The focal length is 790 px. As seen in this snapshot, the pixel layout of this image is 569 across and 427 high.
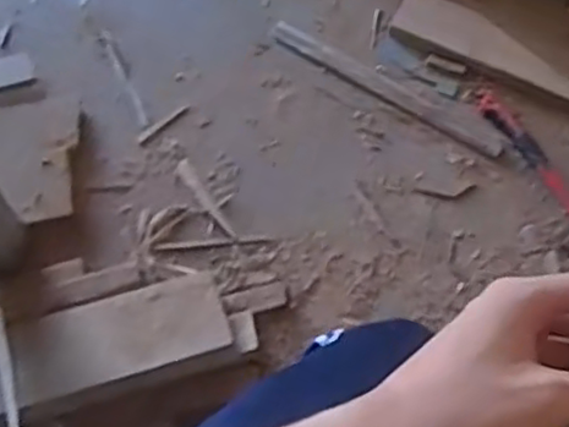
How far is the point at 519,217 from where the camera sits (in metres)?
1.338

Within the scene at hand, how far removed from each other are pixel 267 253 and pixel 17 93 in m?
0.525

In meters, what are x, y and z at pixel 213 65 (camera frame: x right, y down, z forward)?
(-0.129, -0.283, 1.526)

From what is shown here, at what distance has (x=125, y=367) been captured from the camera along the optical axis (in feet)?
3.836

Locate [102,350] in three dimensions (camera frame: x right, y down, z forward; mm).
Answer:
(-246, 188, 1192)

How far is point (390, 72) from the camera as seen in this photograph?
1.503m

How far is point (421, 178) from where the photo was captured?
4.602 ft

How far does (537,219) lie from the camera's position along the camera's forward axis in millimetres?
1336

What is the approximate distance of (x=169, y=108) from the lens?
4.866 feet

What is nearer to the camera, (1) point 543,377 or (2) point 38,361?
(1) point 543,377

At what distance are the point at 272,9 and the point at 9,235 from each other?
2.221ft

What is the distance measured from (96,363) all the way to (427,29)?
869mm

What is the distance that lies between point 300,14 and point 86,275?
0.663 metres

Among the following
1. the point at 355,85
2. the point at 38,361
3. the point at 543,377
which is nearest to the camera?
the point at 543,377

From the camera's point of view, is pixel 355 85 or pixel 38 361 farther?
pixel 355 85

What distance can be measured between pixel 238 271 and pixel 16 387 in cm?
34.7

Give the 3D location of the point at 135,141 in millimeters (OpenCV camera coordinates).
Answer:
(-255, -131, 1452)

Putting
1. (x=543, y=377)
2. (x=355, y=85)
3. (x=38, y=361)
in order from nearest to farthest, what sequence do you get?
(x=543, y=377) → (x=38, y=361) → (x=355, y=85)

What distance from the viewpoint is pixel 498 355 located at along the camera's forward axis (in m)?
0.328

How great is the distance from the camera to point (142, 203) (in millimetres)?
1396

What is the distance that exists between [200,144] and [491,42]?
599 millimetres

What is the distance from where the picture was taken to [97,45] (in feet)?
5.079
